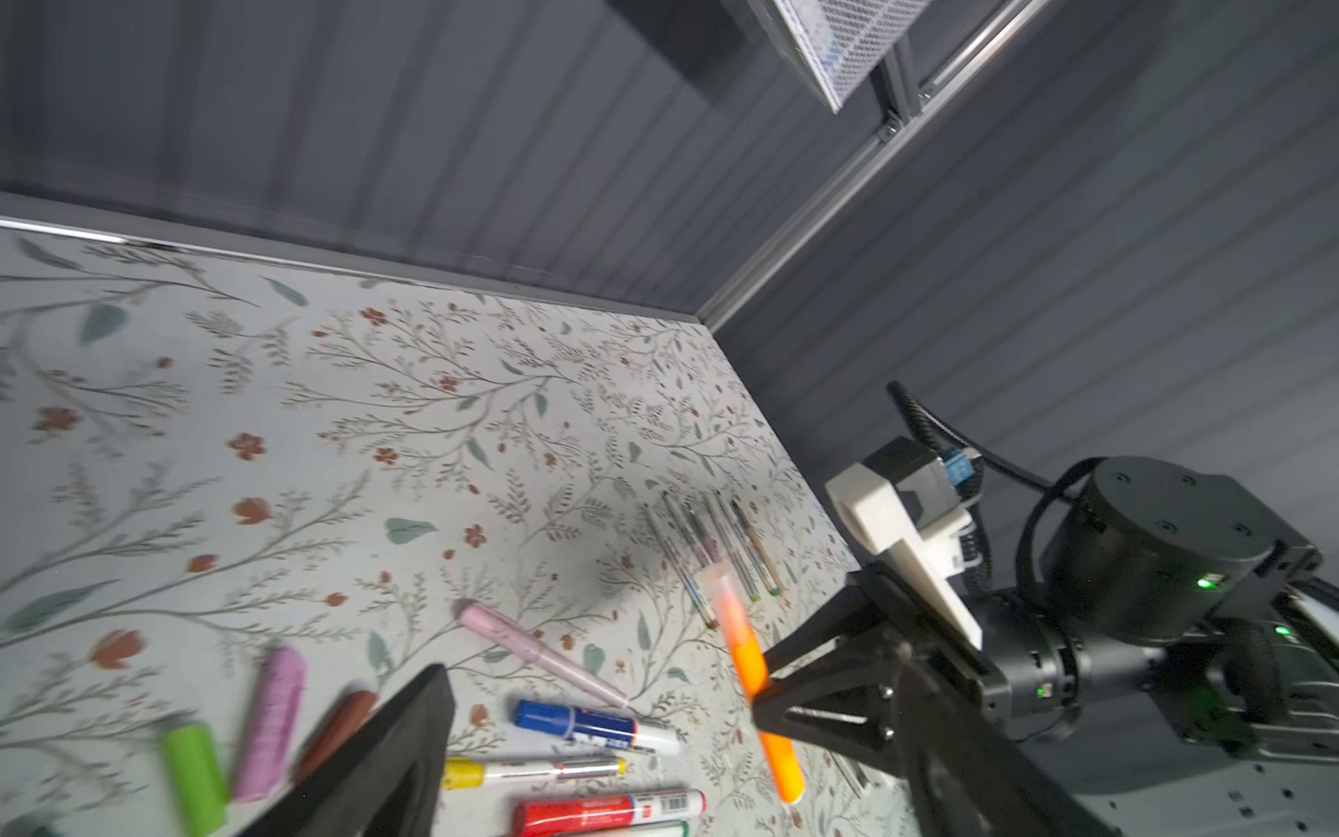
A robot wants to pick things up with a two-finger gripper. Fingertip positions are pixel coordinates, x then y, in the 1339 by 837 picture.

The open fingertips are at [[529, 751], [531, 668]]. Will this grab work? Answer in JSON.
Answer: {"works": false, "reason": "off_balance"}

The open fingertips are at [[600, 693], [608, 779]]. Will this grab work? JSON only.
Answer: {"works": true}

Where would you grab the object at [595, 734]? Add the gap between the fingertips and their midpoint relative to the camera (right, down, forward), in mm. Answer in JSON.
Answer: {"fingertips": [[596, 769], [600, 701]], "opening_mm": 39, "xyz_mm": [-50, 203, 324]}

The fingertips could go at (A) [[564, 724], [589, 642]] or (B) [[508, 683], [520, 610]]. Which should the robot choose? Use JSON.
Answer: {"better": "B", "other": "blocked"}

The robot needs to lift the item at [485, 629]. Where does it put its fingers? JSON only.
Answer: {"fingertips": [[538, 691], [554, 639]]}

